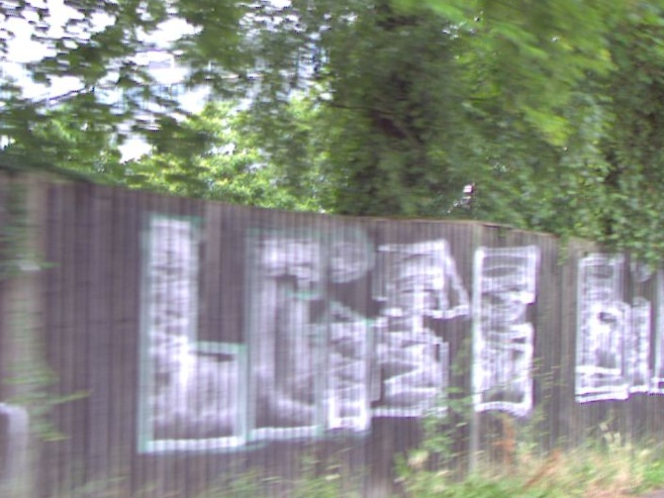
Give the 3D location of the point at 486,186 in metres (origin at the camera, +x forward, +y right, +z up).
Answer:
(8.18, 1.15, 0.46)

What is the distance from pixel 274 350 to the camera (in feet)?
20.1

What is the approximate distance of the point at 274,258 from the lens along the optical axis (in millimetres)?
6142

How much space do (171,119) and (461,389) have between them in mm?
3004

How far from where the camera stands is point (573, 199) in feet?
29.0

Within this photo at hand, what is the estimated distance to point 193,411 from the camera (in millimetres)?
5580

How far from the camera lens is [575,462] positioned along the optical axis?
822 centimetres

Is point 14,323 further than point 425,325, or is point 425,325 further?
point 425,325

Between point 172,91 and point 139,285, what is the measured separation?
4.16ft

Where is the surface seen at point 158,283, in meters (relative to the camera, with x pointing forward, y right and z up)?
(5.41, -0.95, -0.18)

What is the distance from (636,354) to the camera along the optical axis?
979cm

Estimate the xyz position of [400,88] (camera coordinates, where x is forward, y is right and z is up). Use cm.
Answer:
(963, 59, 142)

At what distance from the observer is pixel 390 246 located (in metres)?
6.99

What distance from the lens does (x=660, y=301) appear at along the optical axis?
33.2ft

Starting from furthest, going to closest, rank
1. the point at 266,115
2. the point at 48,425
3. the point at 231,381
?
the point at 266,115, the point at 231,381, the point at 48,425

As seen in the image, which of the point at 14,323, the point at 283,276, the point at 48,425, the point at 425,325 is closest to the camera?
the point at 14,323

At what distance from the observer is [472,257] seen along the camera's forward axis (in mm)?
7774

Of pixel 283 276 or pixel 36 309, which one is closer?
pixel 36 309

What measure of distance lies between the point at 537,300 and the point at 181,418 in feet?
12.8

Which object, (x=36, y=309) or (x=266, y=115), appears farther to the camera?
(x=266, y=115)

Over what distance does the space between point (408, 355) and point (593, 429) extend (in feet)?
8.83

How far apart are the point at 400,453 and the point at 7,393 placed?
312 cm

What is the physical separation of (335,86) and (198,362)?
10.7ft
